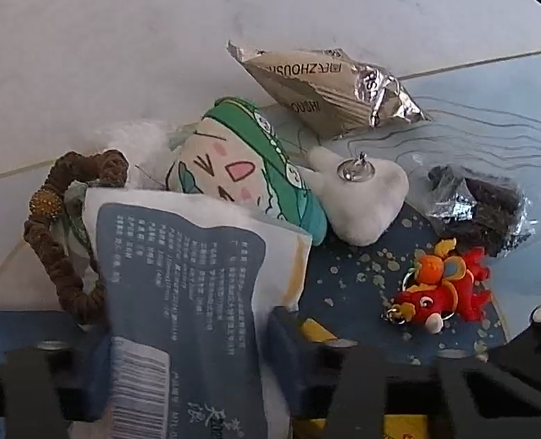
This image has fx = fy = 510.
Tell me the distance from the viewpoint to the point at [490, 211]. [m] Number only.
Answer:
0.231
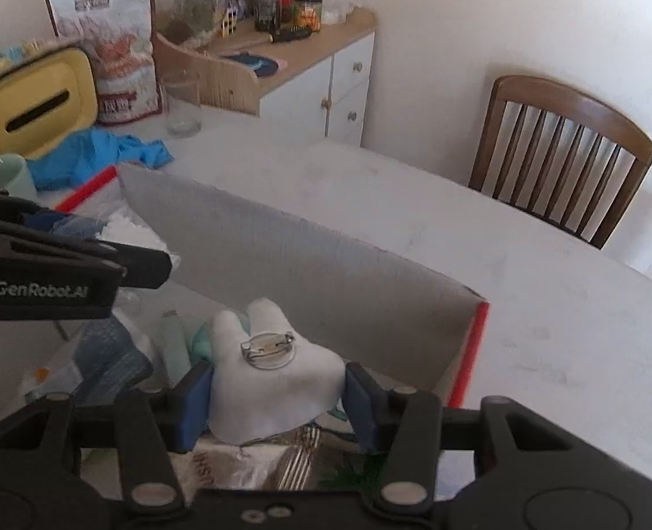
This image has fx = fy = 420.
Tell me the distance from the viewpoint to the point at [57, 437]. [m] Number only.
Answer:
0.062
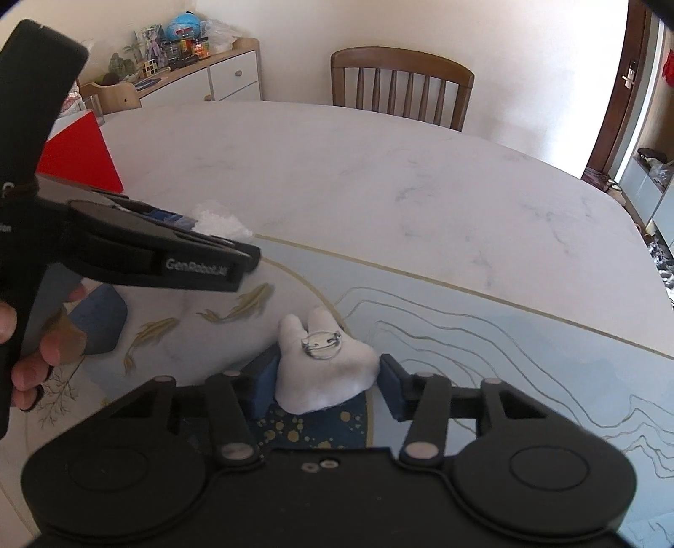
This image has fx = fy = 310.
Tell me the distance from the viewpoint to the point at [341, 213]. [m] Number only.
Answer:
0.251
